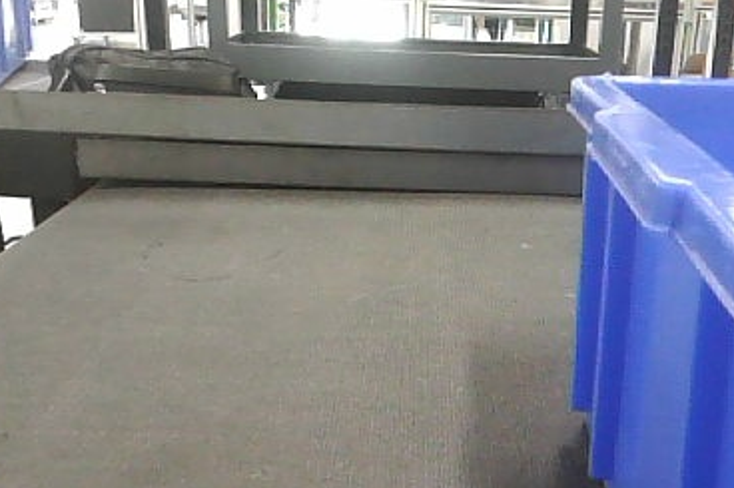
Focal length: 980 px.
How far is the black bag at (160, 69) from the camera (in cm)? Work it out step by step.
Physical size: about 24.4 cm
Endpoints: (48, 66), (238, 72)
Size in pixels = sqrt((238 - 48)^2 + (72 - 66)^2) = 190 px
Distance = focal length * physical size / size in pixels = 980 * 24.4 / 190 = 125.9 cm
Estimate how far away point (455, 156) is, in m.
0.956
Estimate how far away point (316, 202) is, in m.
0.925
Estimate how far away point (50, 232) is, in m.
0.823
